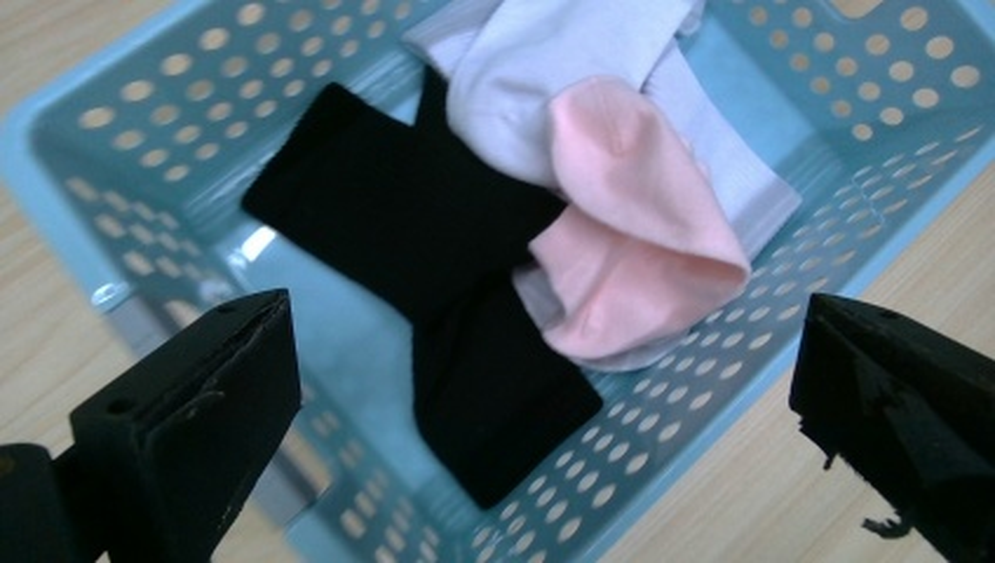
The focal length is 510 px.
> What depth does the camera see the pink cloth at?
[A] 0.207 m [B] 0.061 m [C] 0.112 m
[A]
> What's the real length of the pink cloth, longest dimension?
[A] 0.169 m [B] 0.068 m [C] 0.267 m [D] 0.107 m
[D]
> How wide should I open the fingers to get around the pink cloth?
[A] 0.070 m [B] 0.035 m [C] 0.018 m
[A]
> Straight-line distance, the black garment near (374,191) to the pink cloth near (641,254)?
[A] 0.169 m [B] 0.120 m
[B]
